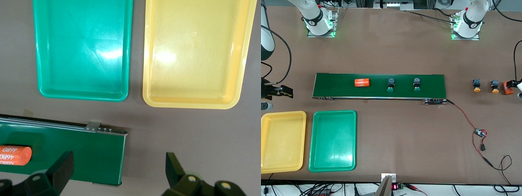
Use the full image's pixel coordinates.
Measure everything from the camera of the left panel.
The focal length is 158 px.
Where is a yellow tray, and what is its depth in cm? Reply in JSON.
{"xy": [196, 53], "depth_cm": 43.0}
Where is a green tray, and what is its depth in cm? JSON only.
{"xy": [83, 49], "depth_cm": 43.8}
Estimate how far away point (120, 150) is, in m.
0.424
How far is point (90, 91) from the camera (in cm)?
46.0
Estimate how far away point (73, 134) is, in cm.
41.4
